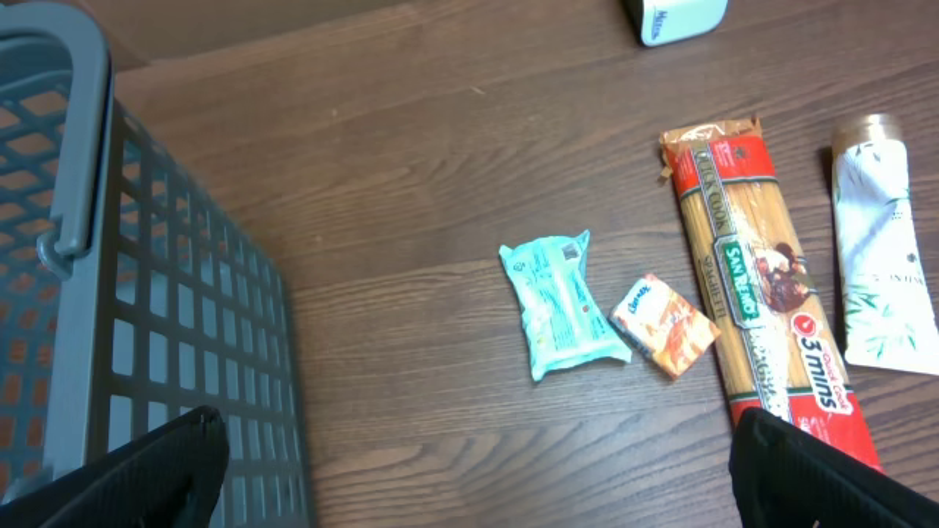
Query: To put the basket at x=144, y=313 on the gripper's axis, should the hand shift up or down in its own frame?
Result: down
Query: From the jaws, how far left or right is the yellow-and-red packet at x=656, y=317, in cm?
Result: 15.1 right
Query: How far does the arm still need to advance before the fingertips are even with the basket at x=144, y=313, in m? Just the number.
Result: 0.131
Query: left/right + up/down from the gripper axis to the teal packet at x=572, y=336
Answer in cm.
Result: 8.4 right / 15.4 down
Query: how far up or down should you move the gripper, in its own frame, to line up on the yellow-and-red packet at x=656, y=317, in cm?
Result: 13.8 down
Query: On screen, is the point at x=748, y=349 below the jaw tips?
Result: Nope.
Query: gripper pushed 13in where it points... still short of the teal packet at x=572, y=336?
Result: Nope.
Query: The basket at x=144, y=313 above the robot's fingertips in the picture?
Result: Yep.
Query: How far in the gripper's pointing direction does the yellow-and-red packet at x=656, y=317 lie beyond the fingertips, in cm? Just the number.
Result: 26.0
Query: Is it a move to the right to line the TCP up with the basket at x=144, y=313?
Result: Nope.
